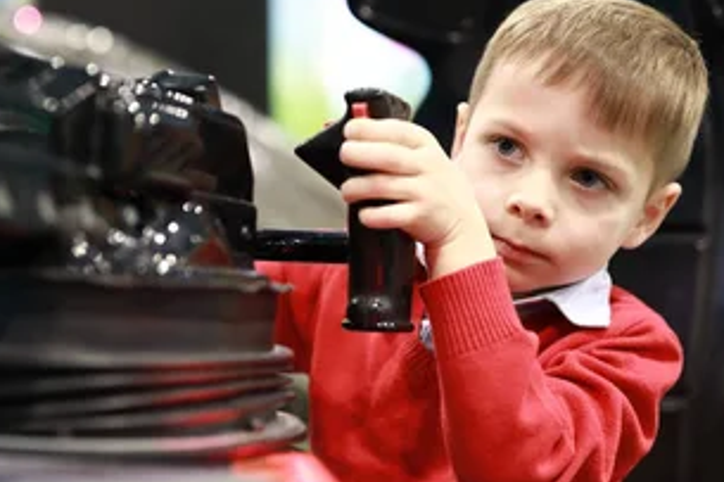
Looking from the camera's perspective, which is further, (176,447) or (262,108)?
(262,108)

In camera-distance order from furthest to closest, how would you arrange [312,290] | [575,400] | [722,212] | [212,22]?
[212,22]
[722,212]
[312,290]
[575,400]

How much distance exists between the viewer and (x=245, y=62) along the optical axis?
4749mm

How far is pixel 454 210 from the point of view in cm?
73

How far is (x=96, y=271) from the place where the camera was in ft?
1.87

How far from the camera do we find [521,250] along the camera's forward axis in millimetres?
917

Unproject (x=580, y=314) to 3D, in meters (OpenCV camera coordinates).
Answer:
(0.13, 0.04, 0.93)

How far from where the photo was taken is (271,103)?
4930 mm

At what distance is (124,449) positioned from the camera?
561 millimetres

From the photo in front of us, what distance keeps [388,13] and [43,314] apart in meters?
0.78

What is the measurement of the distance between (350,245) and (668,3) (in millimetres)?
608

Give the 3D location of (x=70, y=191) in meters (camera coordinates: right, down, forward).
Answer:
(-0.11, -0.02, 0.57)

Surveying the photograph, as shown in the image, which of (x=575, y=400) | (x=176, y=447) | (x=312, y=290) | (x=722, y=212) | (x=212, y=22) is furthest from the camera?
(x=212, y=22)

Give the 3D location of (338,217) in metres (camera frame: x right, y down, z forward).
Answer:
(-0.02, -0.02, 1.01)

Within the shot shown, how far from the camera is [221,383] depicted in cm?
60

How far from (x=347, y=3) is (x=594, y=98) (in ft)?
1.40

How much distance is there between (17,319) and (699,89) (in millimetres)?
552

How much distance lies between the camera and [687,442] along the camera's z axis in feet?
4.04

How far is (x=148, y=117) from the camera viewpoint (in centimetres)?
59

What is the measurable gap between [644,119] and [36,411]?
1.56 ft

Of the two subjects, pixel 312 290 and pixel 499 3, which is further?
pixel 499 3

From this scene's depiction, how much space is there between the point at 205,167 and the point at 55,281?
91mm

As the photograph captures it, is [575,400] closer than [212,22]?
Yes
